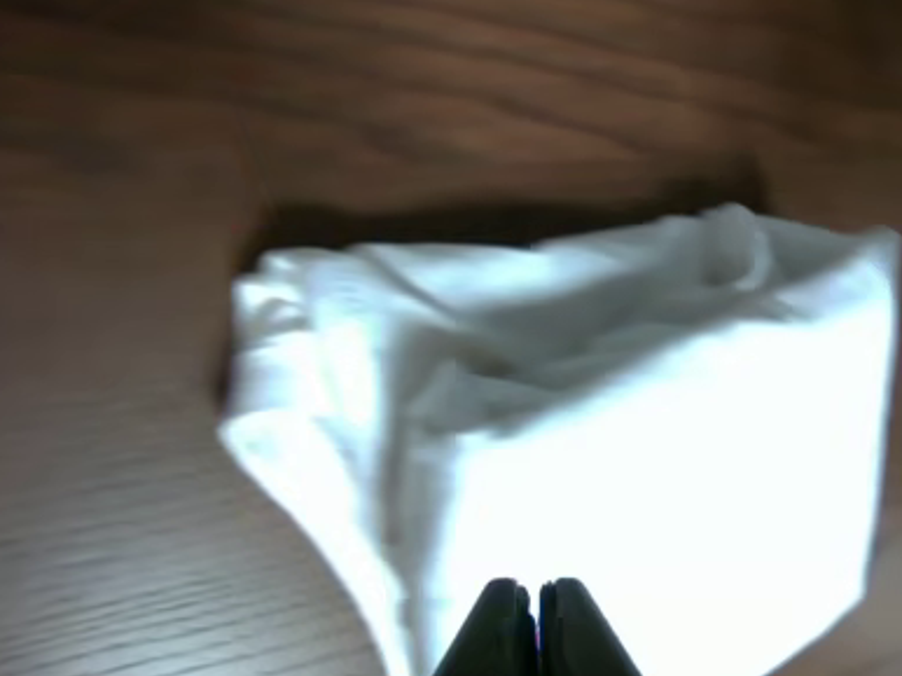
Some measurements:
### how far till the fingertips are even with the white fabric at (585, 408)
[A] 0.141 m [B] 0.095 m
[B] 0.095 m

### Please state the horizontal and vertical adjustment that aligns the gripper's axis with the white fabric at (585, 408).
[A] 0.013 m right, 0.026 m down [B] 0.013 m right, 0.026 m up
[A] 0.013 m right, 0.026 m down

